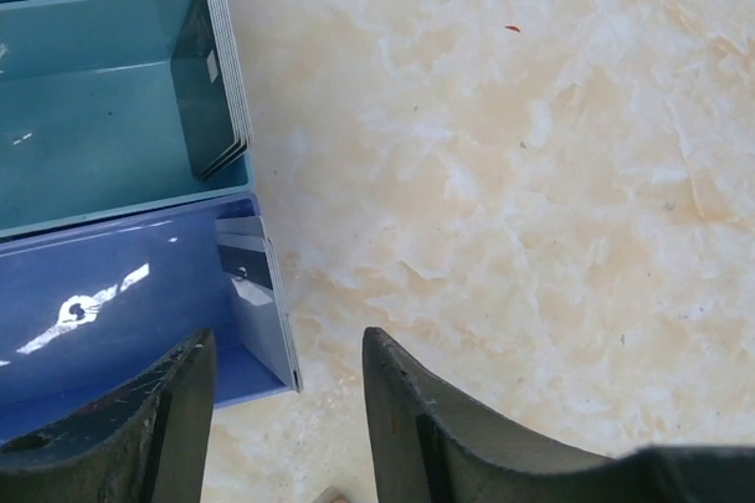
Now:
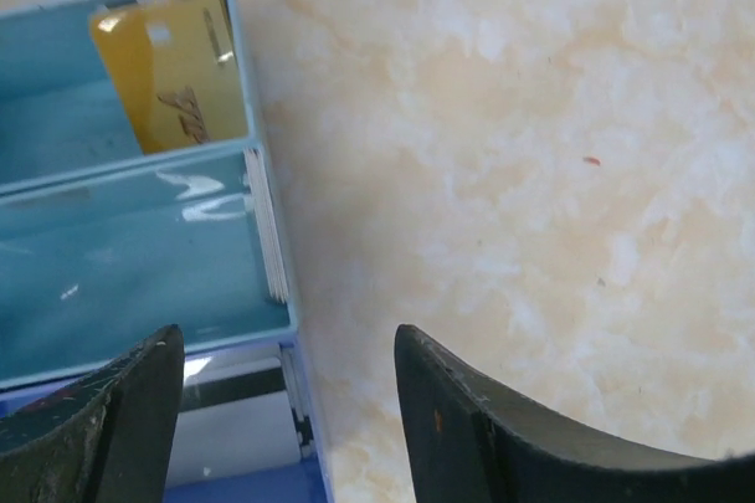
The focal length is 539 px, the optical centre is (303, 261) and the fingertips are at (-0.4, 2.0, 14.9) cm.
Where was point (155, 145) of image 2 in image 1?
out of view
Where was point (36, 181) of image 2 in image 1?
out of view
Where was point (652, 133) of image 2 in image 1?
[562, 3]
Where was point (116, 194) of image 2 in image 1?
[32, 27]
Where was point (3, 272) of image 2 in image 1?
out of view
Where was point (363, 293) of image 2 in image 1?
[306, 161]
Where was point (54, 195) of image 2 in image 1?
out of view
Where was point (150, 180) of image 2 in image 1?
[81, 12]
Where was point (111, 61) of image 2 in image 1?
out of view
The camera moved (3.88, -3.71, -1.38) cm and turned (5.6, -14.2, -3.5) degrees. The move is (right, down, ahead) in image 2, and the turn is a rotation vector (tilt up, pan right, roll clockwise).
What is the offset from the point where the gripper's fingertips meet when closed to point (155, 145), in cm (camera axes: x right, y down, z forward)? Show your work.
Match in image 1: out of view, so can't triangulate
Depth ≈ 25.1 cm
Right of the camera = (x − centre x) × depth ÷ focal length = (155 − 303) × 25.1 ÷ 539 = -6.9 cm
Down from the camera = (y − centre y) × depth ÷ focal length = (145 − 261) × 25.1 ÷ 539 = -5.4 cm
Offset = (right, down, depth) − fingertips = (-6.9, -5.4, 25.1) − (-0.4, 2.0, 14.9) = (-6.5, -7.4, 10.2) cm
Between the fingers? no
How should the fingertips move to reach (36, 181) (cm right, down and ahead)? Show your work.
Match in image 1: out of view, so can't triangulate
Depth ≈ 21.1 cm
Right of the camera = (x − centre x) × depth ÷ focal length = (36 − 303) × 21.1 ÷ 539 = -10.5 cm
Down from the camera = (y − centre y) × depth ÷ focal length = (181 − 261) × 21.1 ÷ 539 = -3.1 cm
Offset = (right, down, depth) − fingertips = (-10.5, -3.1, 21.1) − (-0.4, 2.0, 14.9) = (-10.1, -5.1, 6.2) cm
Between the fingers? no
